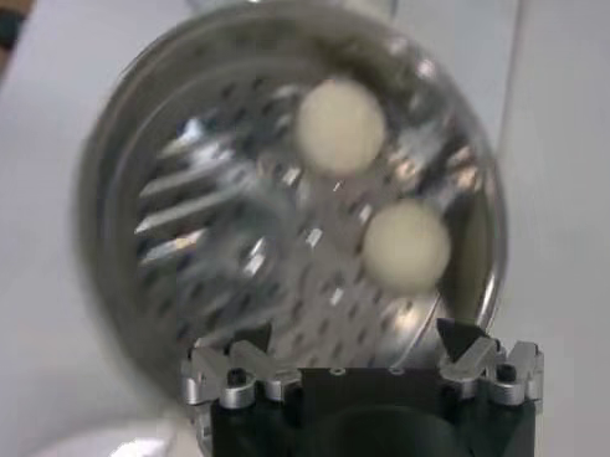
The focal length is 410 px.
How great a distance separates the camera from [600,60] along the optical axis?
638 mm

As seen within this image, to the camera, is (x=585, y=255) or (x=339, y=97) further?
(x=585, y=255)

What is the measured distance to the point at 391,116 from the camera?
36.4cm

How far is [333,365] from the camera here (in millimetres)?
332

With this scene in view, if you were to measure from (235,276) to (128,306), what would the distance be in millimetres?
76

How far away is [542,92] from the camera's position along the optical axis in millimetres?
599

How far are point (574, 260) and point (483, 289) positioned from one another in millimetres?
404

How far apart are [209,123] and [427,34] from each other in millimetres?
398

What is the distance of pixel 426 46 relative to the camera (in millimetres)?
567

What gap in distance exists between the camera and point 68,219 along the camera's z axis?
0.431 m

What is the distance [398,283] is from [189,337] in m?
0.162

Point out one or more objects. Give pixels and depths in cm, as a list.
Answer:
- tray (225,248): 31.9 cm

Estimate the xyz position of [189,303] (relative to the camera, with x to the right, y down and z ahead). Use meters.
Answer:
(-0.084, 0.055, 0.306)

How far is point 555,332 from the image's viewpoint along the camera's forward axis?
0.569 metres

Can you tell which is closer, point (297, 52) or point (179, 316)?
point (179, 316)

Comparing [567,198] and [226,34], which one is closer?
[226,34]

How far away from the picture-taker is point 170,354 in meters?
0.292

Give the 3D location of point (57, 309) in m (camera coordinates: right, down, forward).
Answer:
(-0.241, 0.080, 0.418)
